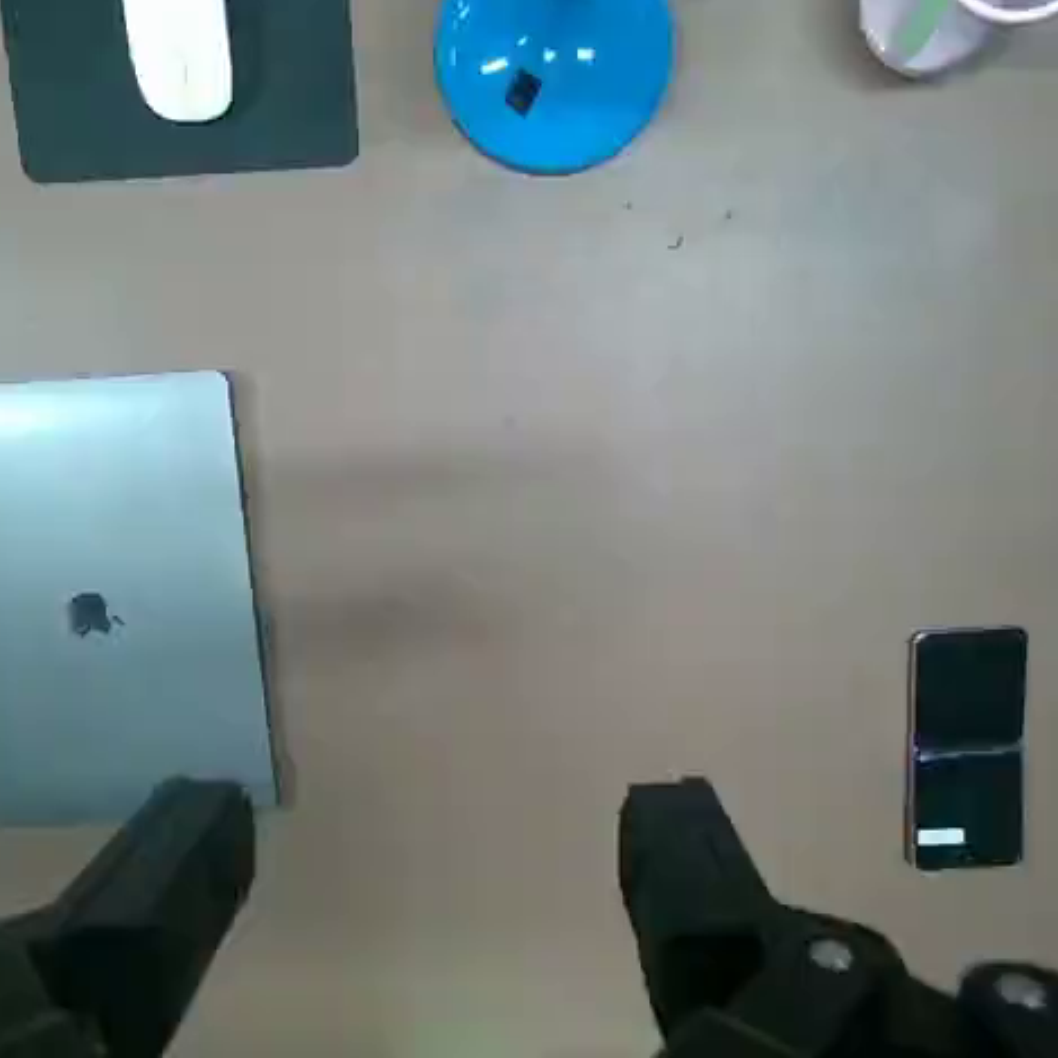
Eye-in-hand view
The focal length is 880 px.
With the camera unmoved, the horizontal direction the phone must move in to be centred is left.
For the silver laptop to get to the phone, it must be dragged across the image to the right.
